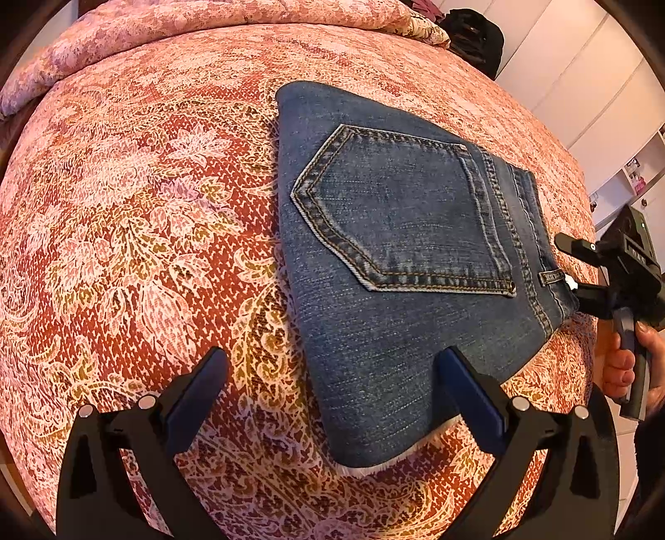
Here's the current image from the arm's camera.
- Tell me by how much the surface at (188, 97) is farther from the camera than the surface at (223, 358). Give it in inches. No need to be exact.
- 3 in
- Tell me by how much the surface at (529, 315) is farther from the camera than the surface at (454, 333). Give it in inches. No need to be exact.
- 1 in
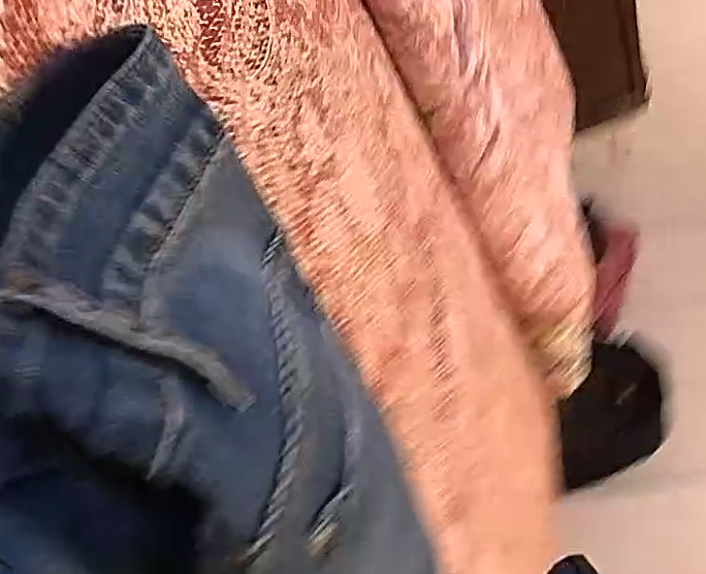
- Tell me by how much the surface at (430, 269) is farther from the camera than the surface at (265, 44). Give it in inches. No need to be exact.
- 10 in
- Tell me by how much the surface at (656, 411) is farther from the camera than the surface at (498, 568). Give it in inches. No need to be exact.
- 62 in
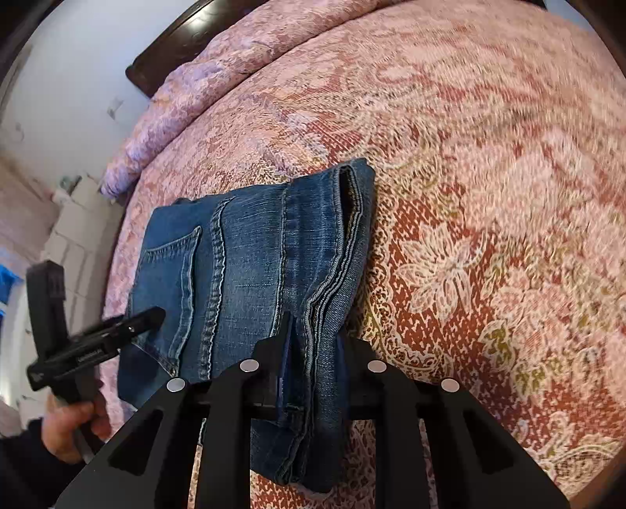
- Tell me by how much the surface at (188, 227) is farther from the camera than the surface at (402, 293). Give it in inches. No need to be exact.
- 3 in
